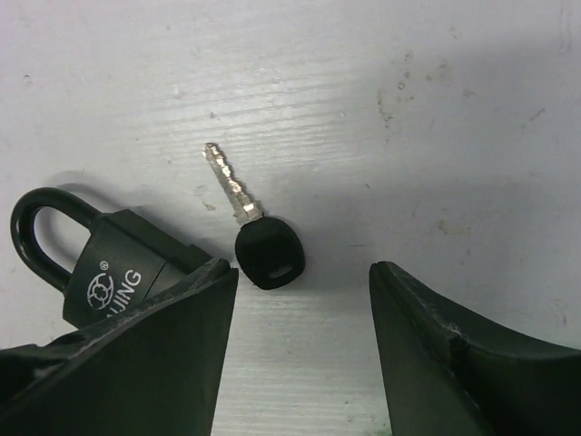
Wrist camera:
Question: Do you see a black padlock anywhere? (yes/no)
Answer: yes

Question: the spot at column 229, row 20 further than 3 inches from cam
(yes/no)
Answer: yes

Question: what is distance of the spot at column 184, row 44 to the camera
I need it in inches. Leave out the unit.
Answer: 5.9

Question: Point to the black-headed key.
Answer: column 267, row 250

